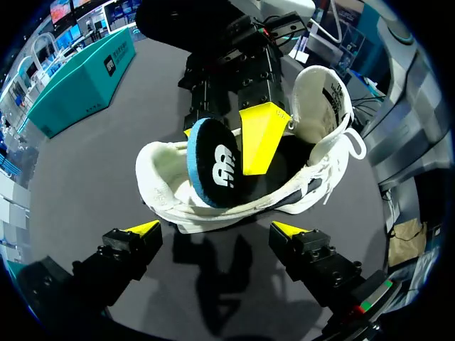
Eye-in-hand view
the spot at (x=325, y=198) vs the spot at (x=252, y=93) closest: spot at (x=252, y=93)
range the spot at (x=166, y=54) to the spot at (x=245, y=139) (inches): 20.3
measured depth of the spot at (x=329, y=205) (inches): 7.8
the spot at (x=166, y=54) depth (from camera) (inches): 14.7
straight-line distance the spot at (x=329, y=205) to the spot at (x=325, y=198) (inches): 0.6
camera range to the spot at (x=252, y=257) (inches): 6.6
